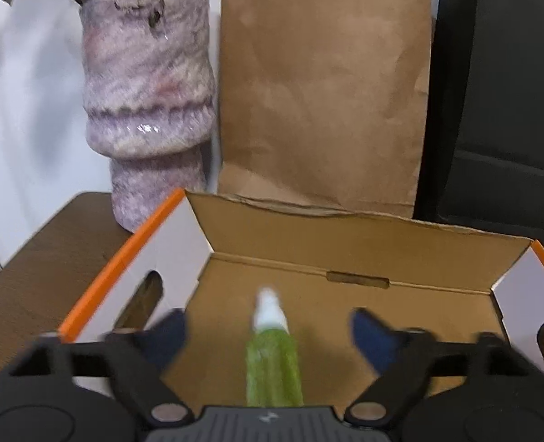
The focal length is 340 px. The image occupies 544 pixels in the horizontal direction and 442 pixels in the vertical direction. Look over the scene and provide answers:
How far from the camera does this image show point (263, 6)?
0.915 ft

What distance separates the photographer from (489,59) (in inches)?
8.57

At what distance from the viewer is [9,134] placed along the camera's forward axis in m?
0.428

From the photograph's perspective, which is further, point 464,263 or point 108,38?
point 464,263

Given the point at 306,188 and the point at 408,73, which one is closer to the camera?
the point at 408,73

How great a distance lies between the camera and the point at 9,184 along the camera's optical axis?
0.482 meters

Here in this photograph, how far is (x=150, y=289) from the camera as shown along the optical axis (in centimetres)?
22.5

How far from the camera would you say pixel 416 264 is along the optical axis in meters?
0.286

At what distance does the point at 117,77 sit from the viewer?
0.807 ft

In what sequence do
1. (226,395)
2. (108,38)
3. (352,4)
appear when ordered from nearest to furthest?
(226,395) < (108,38) < (352,4)

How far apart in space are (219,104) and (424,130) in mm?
208

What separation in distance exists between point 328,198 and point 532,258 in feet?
0.699

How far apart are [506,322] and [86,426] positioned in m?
0.323

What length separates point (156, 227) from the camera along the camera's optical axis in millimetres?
243

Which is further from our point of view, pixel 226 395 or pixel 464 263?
pixel 464 263

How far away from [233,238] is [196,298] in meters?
0.065

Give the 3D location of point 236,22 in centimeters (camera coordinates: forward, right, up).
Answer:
(29.4, -3.5, 19.7)

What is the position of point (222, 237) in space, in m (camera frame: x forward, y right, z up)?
(0.308, -0.045, -0.015)

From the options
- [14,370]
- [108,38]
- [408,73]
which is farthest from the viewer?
[408,73]

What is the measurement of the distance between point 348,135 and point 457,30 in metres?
0.151

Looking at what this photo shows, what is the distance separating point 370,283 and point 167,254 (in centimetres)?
17.9

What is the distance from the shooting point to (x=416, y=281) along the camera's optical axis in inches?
11.63

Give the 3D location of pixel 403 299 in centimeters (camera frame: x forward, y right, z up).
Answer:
(28.4, 11.9, -7.0)
